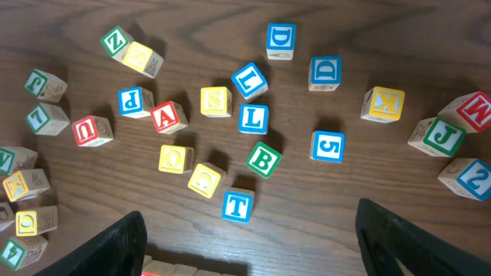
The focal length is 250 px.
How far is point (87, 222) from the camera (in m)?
0.326
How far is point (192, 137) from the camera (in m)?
0.311
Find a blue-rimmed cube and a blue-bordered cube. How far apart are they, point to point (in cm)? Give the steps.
Blue-rimmed cube: pixel (281, 31), depth ~ 27.1 cm
Blue-bordered cube: pixel (326, 65), depth ~ 26.2 cm
Difference in the image plane ~ 6.1 cm
Depth difference = 27.1 - 26.2 = 0.9 cm
Distance = sqrt(difference in the image plane**2 + depth difference**2) = sqrt(6.1**2 + 0.9**2) = 6.2 cm
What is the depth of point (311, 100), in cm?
29.1
